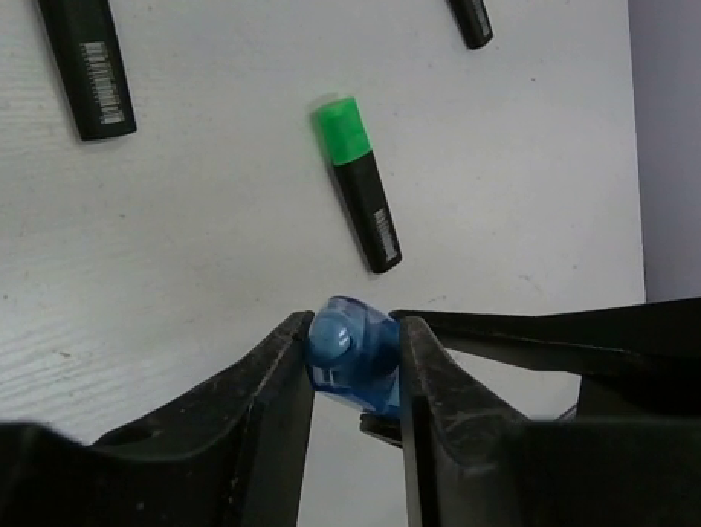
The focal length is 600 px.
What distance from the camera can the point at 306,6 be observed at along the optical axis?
0.33 m

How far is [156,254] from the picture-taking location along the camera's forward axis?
28.3 centimetres

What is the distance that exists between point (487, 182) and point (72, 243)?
0.971ft

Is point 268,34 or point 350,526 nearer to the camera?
point 268,34

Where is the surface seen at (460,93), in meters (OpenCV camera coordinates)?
(0.078, -0.120, 0.421)

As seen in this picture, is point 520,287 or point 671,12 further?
point 671,12

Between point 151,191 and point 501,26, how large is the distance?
30.4cm

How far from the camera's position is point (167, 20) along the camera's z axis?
28.0 centimetres

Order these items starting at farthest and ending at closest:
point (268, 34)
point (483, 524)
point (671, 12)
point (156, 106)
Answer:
point (671, 12) → point (268, 34) → point (156, 106) → point (483, 524)

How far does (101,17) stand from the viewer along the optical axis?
9.74 inches

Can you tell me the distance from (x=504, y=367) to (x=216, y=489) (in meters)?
0.44

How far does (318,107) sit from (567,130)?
0.918 ft

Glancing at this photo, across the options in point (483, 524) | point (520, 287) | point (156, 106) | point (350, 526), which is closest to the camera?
point (483, 524)

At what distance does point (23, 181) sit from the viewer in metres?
0.24

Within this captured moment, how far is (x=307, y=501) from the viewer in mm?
351

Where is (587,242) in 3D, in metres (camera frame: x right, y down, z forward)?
(0.223, -0.020, 0.554)

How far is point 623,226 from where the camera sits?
60.5 centimetres

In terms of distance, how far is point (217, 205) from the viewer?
30.3cm

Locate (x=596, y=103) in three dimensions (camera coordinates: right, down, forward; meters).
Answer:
(0.233, -0.151, 0.554)

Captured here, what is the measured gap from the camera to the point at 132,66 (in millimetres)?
270

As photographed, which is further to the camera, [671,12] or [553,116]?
[671,12]

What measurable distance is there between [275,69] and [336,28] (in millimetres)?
52

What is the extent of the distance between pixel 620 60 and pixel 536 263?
24.8 cm
